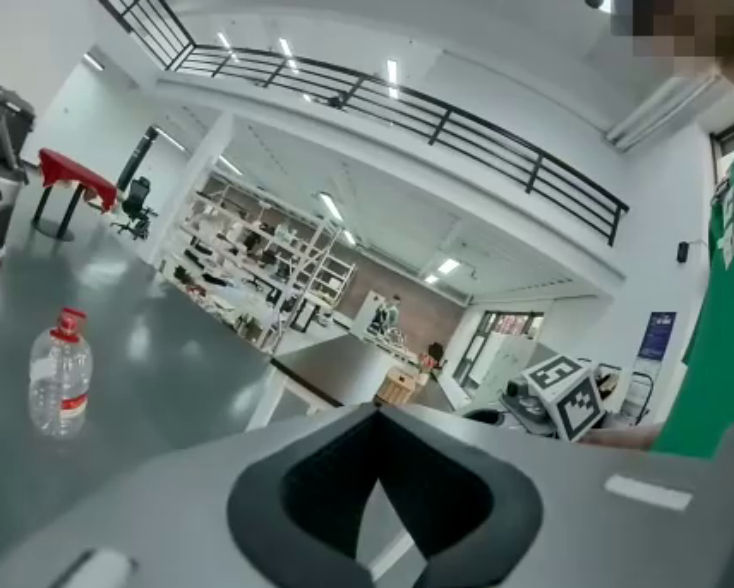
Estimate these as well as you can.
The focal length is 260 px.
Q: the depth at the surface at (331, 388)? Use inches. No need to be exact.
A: 36 in
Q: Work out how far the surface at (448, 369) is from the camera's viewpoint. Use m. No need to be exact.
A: 6.47 m
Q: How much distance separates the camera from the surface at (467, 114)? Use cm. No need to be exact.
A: 272 cm
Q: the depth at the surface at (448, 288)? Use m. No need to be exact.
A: 6.48 m
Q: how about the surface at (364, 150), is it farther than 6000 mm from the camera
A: no
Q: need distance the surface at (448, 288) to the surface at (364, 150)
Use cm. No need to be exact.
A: 465 cm
